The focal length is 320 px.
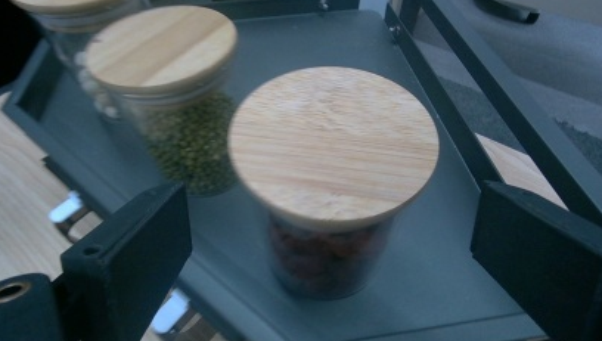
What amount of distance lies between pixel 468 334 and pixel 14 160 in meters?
0.46

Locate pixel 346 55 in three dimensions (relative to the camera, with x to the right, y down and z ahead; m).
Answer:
(0.038, -0.096, 0.269)

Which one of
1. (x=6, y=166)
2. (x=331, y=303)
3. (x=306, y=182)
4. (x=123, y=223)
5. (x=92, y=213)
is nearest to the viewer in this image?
(x=123, y=223)

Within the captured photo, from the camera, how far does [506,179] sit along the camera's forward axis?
331 millimetres

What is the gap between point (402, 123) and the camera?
10.4 cm

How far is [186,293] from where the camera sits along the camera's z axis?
6.27 inches

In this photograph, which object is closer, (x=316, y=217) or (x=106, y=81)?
(x=316, y=217)

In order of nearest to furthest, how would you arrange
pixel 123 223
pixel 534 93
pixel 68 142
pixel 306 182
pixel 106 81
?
pixel 123 223
pixel 306 182
pixel 106 81
pixel 68 142
pixel 534 93

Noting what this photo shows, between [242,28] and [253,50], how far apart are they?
38mm

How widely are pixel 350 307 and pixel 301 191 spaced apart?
8.4cm

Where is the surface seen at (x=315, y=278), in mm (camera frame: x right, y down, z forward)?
(6, 43, 127)

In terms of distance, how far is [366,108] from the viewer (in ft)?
0.36

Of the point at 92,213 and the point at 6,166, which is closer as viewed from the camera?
the point at 92,213

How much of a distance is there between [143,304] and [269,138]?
56mm

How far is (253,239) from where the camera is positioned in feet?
0.56

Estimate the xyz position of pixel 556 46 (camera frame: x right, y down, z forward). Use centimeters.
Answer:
(122.4, -59.3, 151.8)

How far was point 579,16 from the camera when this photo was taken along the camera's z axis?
110.9 cm

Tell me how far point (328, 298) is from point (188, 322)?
0.08 m

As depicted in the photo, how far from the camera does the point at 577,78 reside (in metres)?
1.36

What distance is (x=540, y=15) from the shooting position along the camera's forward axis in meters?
1.70

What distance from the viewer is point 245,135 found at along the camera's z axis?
0.337 ft

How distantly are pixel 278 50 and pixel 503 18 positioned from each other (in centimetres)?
194.7
